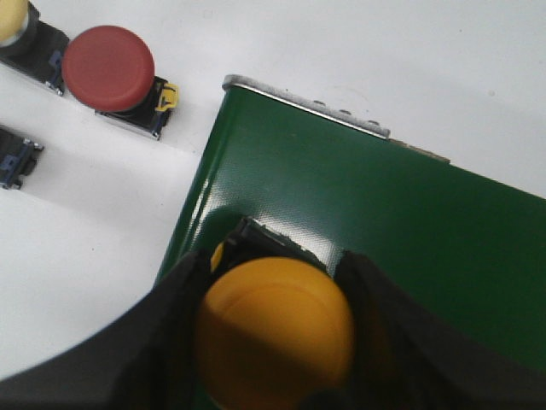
lens-to-point (107, 134) distance (cm): 25.6
lens-to-point (383, 335) distance (cm): 7.7
point (269, 132) or point (85, 250) in front: point (269, 132)
distance between point (343, 68) and point (269, 132) (cm): 10.8
